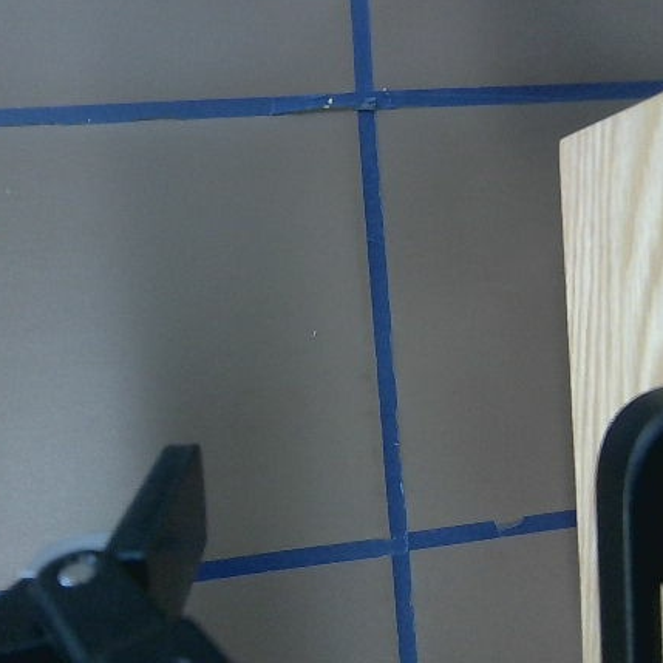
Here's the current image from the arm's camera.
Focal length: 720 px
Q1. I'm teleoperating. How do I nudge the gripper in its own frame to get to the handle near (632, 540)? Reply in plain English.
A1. To bring the fingertips to the handle near (632, 540), the gripper must move 1.6in right, 0.2in down and 0.9in back.

